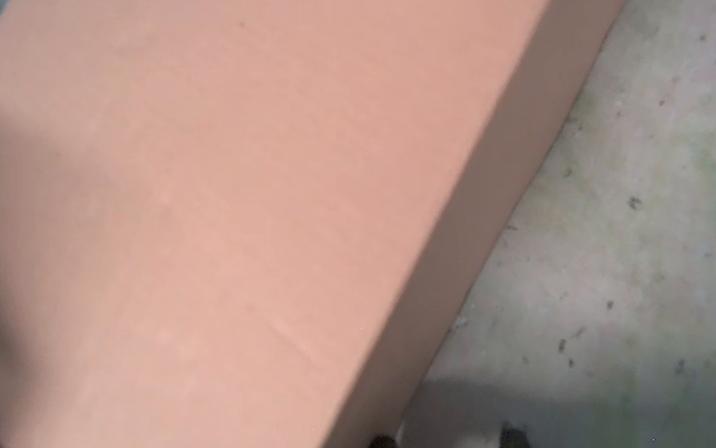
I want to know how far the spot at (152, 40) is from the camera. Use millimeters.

Maybe 100 millimeters.

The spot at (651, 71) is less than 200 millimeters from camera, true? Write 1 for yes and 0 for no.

1

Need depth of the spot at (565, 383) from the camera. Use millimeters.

About 95 millimeters from the camera.

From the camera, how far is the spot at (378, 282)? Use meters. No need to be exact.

Roughly 0.07 meters from the viewpoint.

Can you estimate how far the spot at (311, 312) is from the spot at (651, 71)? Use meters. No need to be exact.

The distance is about 0.08 meters.

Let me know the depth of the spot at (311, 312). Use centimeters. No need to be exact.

Its depth is about 8 centimeters.

